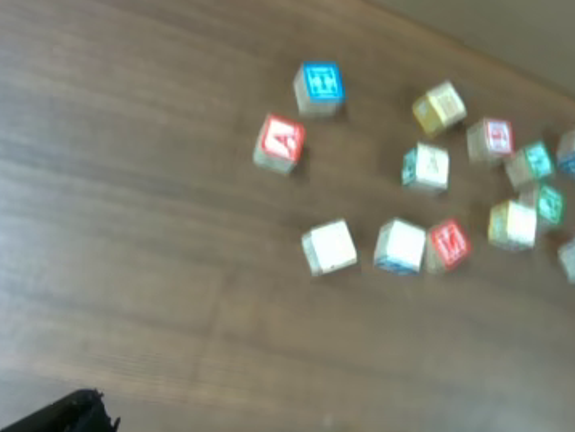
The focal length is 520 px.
In the image, to move the blue-edged cube at (320, 92) to the pale whitish block at (326, 241), is the direction down or up?
Down.
Suppose the fingers open to 0.06 m. Is the blue-edged cube at (320, 92) too wide to slip between them?
No.
If the fingers spread to 0.048 m, is the red-and-white block at (281, 137) too wide for them?
No.
